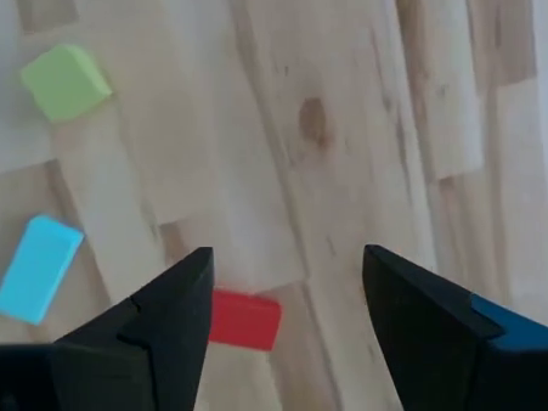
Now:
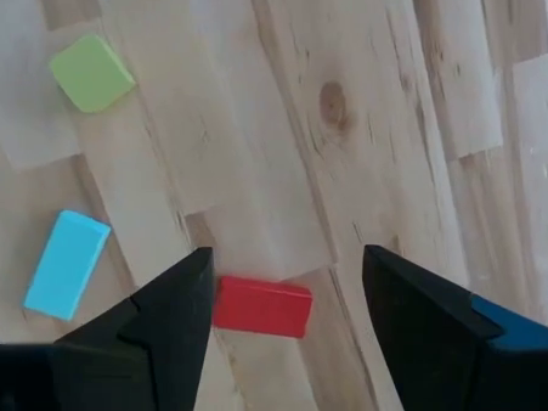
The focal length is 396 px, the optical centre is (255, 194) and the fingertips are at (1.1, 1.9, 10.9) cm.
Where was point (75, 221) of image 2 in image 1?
[47, 227]
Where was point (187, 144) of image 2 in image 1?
[162, 154]
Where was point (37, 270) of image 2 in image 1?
[6, 274]
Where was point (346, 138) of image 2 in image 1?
[325, 154]
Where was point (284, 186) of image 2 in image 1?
[259, 200]
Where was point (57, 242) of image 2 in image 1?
[28, 247]
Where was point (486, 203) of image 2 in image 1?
[463, 225]
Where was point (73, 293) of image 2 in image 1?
[43, 297]
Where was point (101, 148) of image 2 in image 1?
[75, 155]
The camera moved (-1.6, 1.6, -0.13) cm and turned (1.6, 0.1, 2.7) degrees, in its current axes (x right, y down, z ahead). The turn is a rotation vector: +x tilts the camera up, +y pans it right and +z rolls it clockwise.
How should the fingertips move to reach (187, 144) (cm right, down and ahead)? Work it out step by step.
Same point in image 1: (162, 154)
Lens distortion: small
Without the rotation = (162, 154) rotated by (-1.6, -0.1, -2.7) degrees = (160, 170)
Shift in x = 160 - 187 = -27 px
Pixels from centre = 160 - 255 = -95 px
Depth = (focal length * move right - pixels from centre * move ahead) / shift = (396 * (-1.6) - (-95) * (-0.13)) / (-27) = (-633.6 - 12.35) / (-27) = -645.95 / (-27) = 23.9 cm
Right of the camera = (x - centre x) * depth / focal length = (187 - 255) * 23.9 / 396 = -4.1 cm
Down from the camera = (y - centre y) * depth / focal length = (144 - 194) * 23.9 / 396 = -3.0 cm
From the fingertips = (right, down, depth) - fingertips = (-4.1, -3.0, 23.9) - (1.1, 1.9, 10.9) = (-5.2, -4.9, 13.0) cm
Between the fingers? no
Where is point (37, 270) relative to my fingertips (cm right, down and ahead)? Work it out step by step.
Same point in image 1: (6, 274)
Lens distortion: small
Without the rotation = (6, 274) rotated by (-1.6, -0.1, -2.7) degrees = (8, 297)
Shift in x = 8 - 37 = -29 px
Pixels from centre = 8 - 255 = -247 px
Depth = (focal length * move right - pixels from centre * move ahead) / shift = (396 * (-1.6) - (-247) * (-0.13)) / (-29) = (-633.6 - 32.11) / (-29) = -665.71 / (-29) = 23.0 cm
Right of the camera = (x - centre x) * depth / focal length = (37 - 255) * 23.0 / 396 = -12.7 cm
Down from the camera = (y - centre y) * depth / focal length = (270 - 194) * 23.0 / 396 = 4.4 cm
From the fingertips = (right, down, depth) - fingertips = (-12.7, 4.4, 23.0) - (1.1, 1.9, 10.9) = (-13.8, 2.5, 12.1) cm
Between the fingers? no
